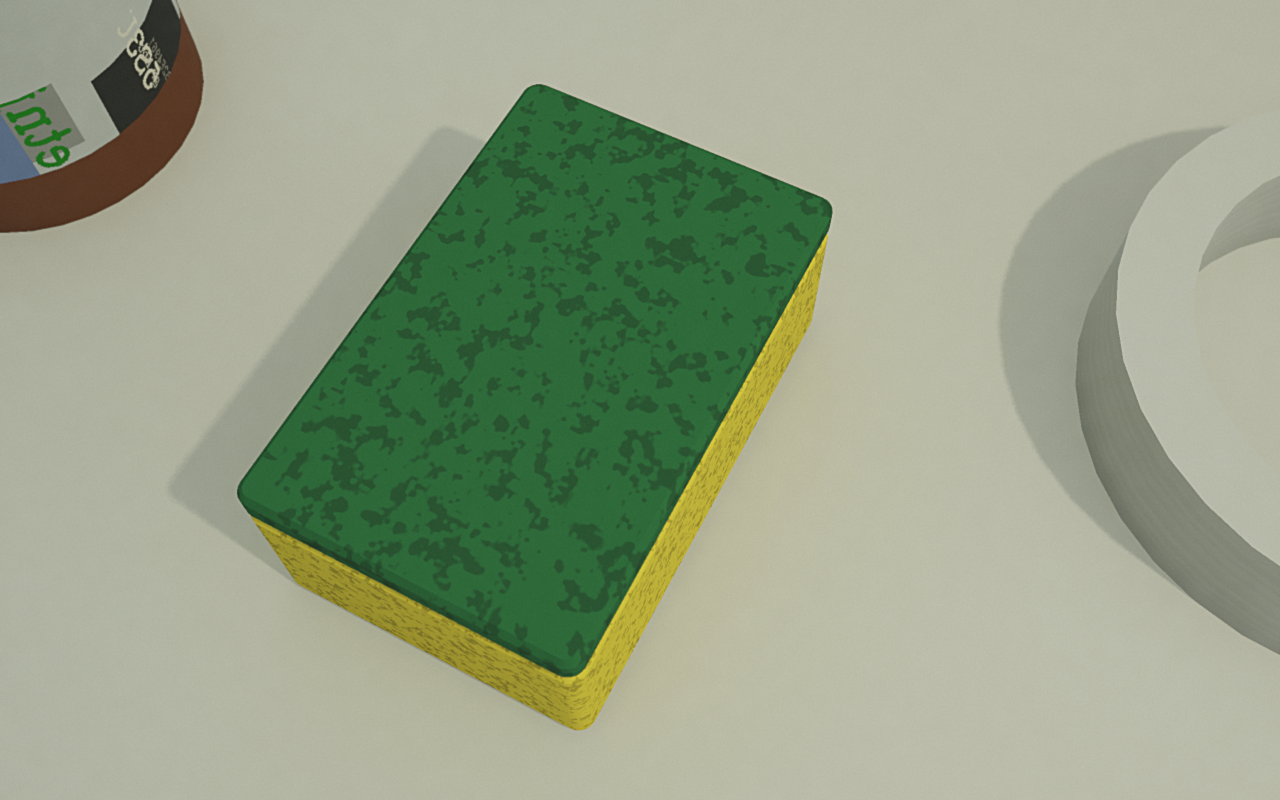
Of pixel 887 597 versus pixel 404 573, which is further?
pixel 887 597

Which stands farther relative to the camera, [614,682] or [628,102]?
[628,102]

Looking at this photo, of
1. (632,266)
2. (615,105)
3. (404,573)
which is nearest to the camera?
(404,573)

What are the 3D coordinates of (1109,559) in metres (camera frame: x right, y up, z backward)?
(0.078, -0.027, -0.223)

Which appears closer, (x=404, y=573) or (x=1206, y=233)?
(x=404, y=573)

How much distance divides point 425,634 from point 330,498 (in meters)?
0.028

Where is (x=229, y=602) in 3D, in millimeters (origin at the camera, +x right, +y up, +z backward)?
(-68, -33, -221)

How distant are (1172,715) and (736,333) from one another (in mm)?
92

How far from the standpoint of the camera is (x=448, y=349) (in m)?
0.201

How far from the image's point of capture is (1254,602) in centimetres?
20.7

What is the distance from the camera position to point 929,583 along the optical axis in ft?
0.725

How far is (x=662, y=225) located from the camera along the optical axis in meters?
0.212

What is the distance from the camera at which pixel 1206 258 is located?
244mm

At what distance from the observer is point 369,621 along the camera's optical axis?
0.710 ft

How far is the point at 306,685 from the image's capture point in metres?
0.214

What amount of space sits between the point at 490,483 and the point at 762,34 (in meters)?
0.132

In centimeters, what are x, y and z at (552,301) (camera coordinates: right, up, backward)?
(-1.3, 1.5, -20.5)

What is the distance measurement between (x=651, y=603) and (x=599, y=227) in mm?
60

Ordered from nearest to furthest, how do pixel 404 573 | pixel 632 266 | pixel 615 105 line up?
1. pixel 404 573
2. pixel 632 266
3. pixel 615 105

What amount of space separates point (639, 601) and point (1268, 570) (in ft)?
0.308

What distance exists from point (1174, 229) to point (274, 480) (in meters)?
0.151

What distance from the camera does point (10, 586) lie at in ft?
0.731

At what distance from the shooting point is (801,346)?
0.242 meters
